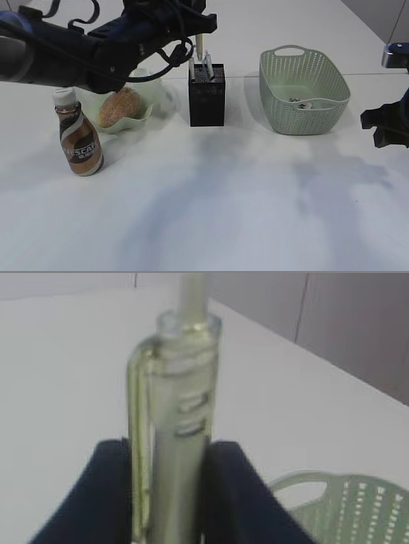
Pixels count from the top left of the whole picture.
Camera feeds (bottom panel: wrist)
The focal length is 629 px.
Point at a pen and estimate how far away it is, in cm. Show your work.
Location: (177, 422)
Edges: (130, 449), (203, 455)
Span in the image = √((203 − 130)² + (455 − 449)²) = 73 px
True span ≈ 1.3 cm
Depth = focal length × true span ÷ span in the image = 629 × 1.3 ÷ 73 = 11.2 cm
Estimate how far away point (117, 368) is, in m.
0.757
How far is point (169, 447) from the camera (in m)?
0.108
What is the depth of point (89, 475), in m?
0.102
